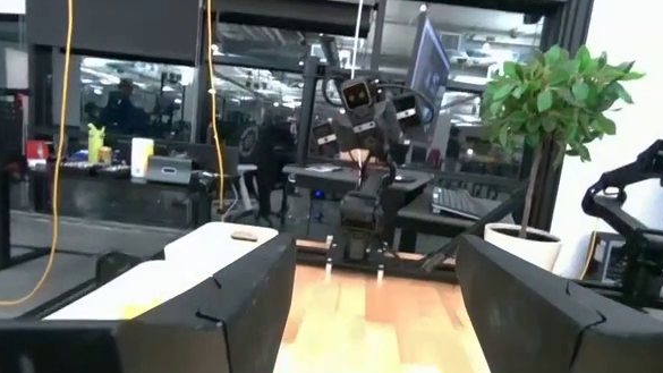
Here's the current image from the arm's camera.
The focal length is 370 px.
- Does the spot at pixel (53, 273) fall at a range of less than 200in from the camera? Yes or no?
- Yes
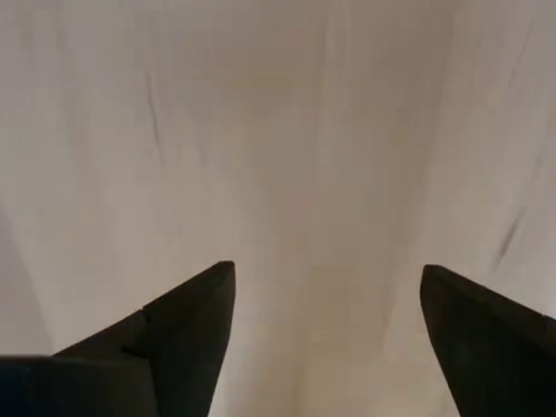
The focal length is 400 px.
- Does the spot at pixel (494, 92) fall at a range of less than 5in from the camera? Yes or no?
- No
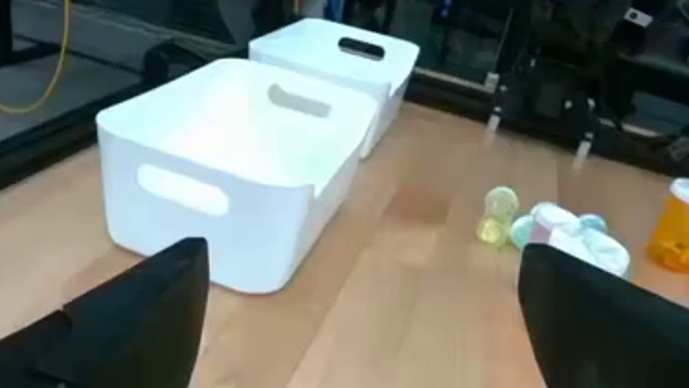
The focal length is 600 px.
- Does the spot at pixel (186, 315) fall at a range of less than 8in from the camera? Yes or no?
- Yes
